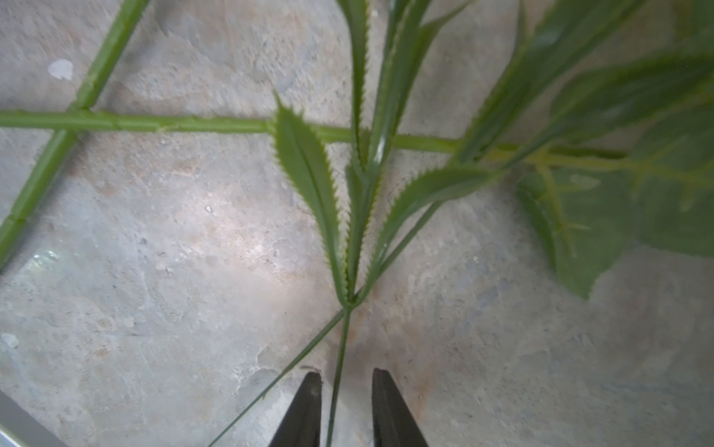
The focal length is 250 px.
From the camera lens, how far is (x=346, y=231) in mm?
97

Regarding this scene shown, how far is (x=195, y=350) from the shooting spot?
0.108 metres

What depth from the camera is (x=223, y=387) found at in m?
0.110

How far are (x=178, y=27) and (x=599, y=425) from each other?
0.735ft

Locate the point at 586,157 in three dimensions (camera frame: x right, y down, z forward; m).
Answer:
(0.074, -0.020, 0.085)

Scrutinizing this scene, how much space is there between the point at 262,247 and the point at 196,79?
6.3 cm

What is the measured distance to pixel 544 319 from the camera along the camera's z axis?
0.104 metres

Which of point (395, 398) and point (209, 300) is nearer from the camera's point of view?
point (395, 398)

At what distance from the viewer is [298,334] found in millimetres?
106

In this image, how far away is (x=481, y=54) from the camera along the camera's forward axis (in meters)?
0.092

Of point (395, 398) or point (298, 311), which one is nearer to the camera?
point (395, 398)

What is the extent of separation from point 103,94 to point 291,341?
0.116 m

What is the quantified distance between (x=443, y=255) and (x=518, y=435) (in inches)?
3.26

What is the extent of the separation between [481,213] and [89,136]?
0.155 metres

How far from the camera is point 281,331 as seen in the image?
0.106 m

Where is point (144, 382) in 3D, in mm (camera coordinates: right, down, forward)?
(-98, 68, 110)

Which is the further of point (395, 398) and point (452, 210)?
point (452, 210)

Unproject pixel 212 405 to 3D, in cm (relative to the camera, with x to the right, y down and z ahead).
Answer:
(-6.6, 7.7, 11.1)

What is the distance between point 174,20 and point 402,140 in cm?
9.2

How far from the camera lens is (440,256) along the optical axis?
0.331 ft

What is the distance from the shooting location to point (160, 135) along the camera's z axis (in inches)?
3.79
